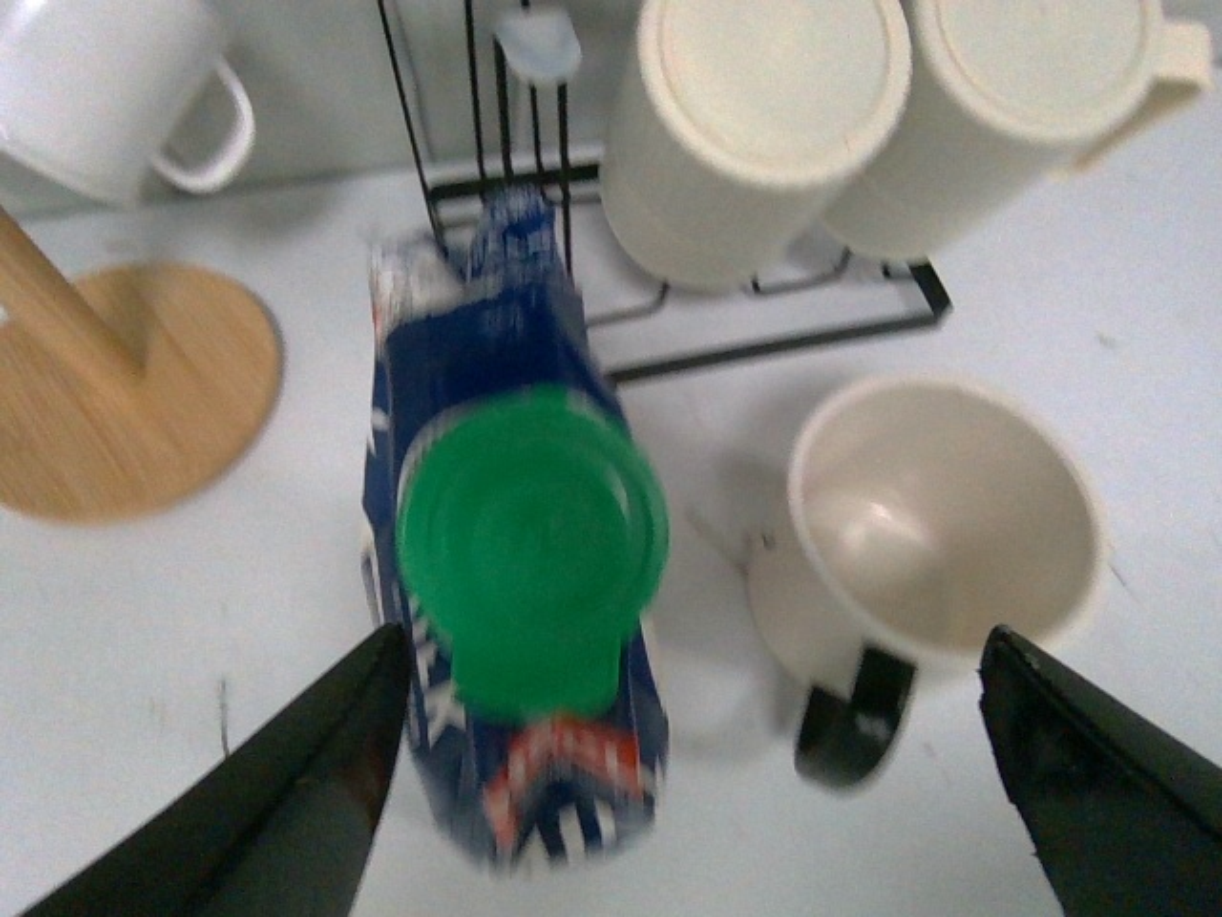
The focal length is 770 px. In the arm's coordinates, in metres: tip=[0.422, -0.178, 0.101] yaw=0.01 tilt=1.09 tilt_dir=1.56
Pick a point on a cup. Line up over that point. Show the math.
Cup: pixel (940, 524)
Where the gripper would land: (677, 630)
Gap right in the picture ~ 0.126 m
Gap up in the picture ~ 0.104 m
Picture right, in the arm's axes = (cos(yaw), sin(yaw)) = (cos(0.01), sin(0.01)) = (1.000, 0.010)
Picture up, in the arm's axes = (-sin(yaw), cos(yaw)) = (-0.010, 1.000)
Move = gap right * picture right + gap up * picture up = 0.126 * (1.000, 0.010) + 0.104 * (-0.010, 1.000) = (0.125, 0.105) m
Goal = tip + move = (0.422, -0.178) + (0.125, 0.105) = (0.547, -0.073) m
Length of the move = sqrt(0.125**2 + 0.105**2) = 0.163 m
Lined up already (within 0.02 m)? 0.163 >= 0.02, so no
